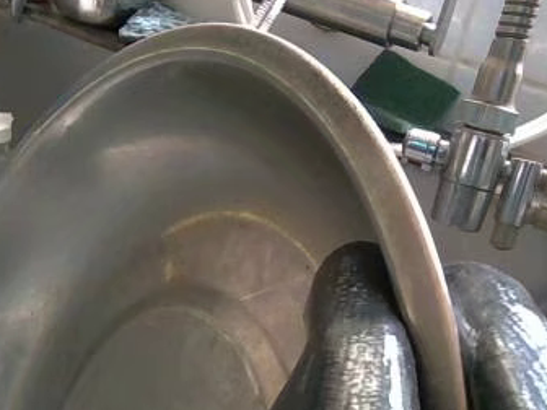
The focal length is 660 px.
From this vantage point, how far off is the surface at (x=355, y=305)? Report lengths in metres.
0.074 metres
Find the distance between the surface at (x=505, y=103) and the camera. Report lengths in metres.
0.256 metres
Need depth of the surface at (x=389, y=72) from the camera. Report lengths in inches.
17.4 inches
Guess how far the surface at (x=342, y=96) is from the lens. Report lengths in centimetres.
10.2 centimetres
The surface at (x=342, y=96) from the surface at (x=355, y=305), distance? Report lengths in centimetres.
3.9 centimetres
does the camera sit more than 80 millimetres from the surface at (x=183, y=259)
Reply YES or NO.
YES
